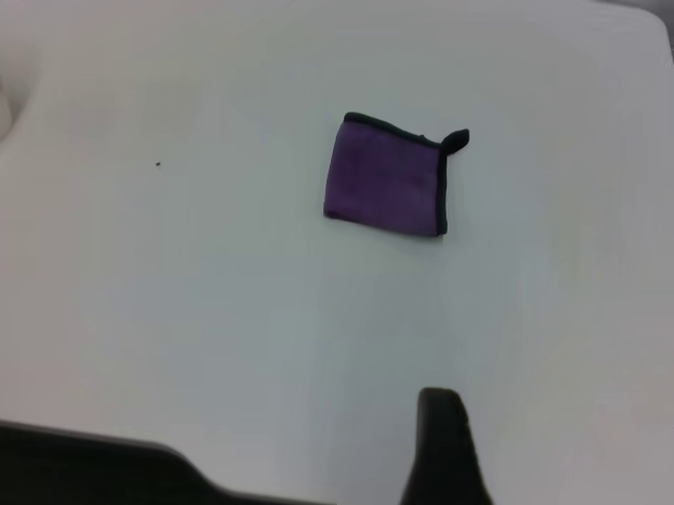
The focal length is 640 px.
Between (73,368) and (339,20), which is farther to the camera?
(339,20)

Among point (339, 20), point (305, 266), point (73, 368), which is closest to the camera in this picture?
point (73, 368)

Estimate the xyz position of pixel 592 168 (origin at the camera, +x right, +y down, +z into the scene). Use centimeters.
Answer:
(25.5, -8.8, 63.2)

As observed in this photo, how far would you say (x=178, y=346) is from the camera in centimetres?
50.4

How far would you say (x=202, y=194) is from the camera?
0.573m

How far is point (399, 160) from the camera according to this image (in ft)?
1.975

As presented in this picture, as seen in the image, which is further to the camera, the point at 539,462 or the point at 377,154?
the point at 377,154

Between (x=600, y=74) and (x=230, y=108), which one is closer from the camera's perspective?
(x=230, y=108)

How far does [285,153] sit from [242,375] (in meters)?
0.219

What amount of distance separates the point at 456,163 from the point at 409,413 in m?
0.252

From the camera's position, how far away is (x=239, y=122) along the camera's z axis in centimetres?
61.5

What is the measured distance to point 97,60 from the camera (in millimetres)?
633

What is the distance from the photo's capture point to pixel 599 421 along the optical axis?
509mm

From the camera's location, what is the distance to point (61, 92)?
61.0cm

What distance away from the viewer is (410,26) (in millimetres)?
701

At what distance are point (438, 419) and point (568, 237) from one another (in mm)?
524

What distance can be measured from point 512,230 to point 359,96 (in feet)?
0.667

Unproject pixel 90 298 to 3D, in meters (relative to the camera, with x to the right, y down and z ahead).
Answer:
(-0.193, 0.032, 0.516)

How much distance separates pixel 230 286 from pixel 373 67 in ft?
0.946

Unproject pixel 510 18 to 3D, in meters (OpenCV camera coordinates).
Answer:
(0.200, -0.269, 0.723)

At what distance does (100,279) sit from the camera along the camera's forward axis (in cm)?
52.4

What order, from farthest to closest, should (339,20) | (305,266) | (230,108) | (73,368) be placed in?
(339,20), (230,108), (305,266), (73,368)

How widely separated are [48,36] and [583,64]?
55.6cm
